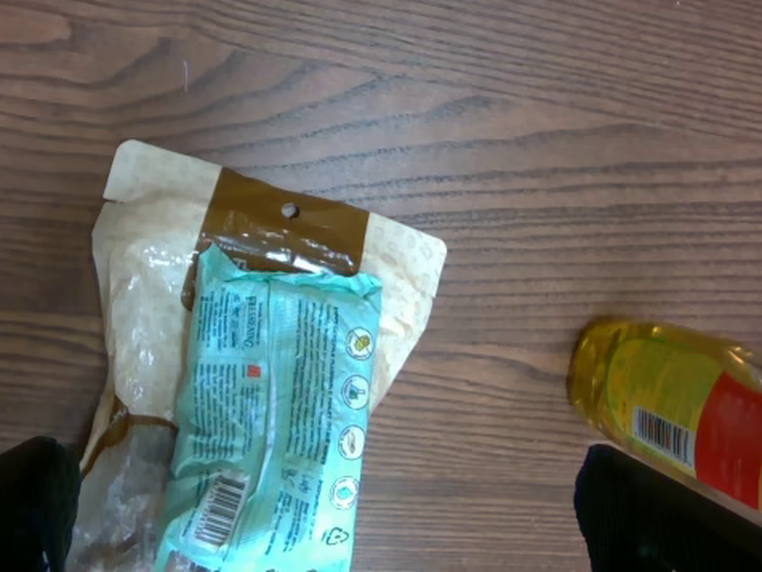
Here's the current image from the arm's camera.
From the camera's point of view, which way should the gripper move to reach the yellow bottle at (673, 390), right or left?
=> Right.
Calling sorted(objects, key=lambda o: o.y) on pixel coordinates with y pointing down, which is first, the yellow bottle at (673, 390) or the teal pouch at (263, 486)?
=> The yellow bottle.
Would a robot that believes the yellow bottle at (673, 390) is further left than the teal pouch at (263, 486) in this view be mistaken?
=> Yes.
If only the right half of the picture were kept, would the teal pouch at (263, 486) be cropped out?
=> Yes.
If you crop this photo a little at a time from the top edge, which of the yellow bottle at (673, 390) or the teal pouch at (263, 486) gets cut off first?
=> The yellow bottle.
